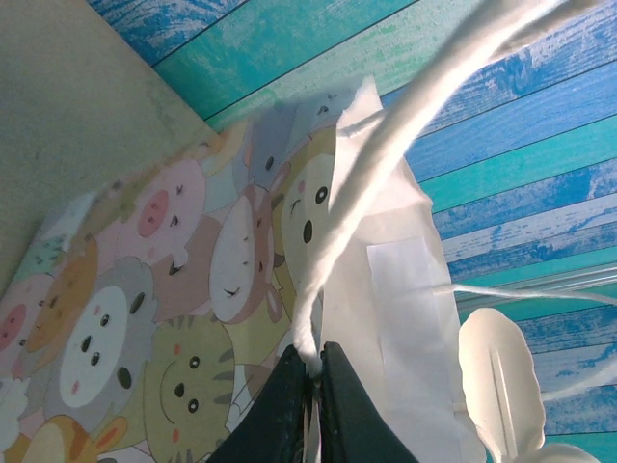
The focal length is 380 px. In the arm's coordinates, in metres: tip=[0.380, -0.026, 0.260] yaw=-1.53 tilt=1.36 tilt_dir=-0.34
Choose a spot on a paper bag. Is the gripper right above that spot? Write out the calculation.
Paper bag: at (395, 328)
Where the gripper would land: (312, 362)
Gap right in the picture ≈ 0.141 m
Gap up in the picture ≈ 0.068 m
Picture right, in the arm's axes = (cos(yaw), sin(yaw)) = (cos(-1.53), sin(-1.53)) = (0.041, -0.999)
Picture up, in the arm's axes = (-sin(yaw), cos(yaw)) = (0.999, 0.041)
Move = gap right · picture right + gap up · picture up = 0.141 · (0.041, -0.999) + 0.068 · (0.999, 0.041) = (0.074, -0.138) m
New position = tip + move = (0.380, -0.026) + (0.074, -0.138) = (0.454, -0.164) m
Distance to move = √(0.074² + (-0.138)²) = 0.157 m
Lined up (within 0.02 m)? 0.157 ≥ 0.02, so no
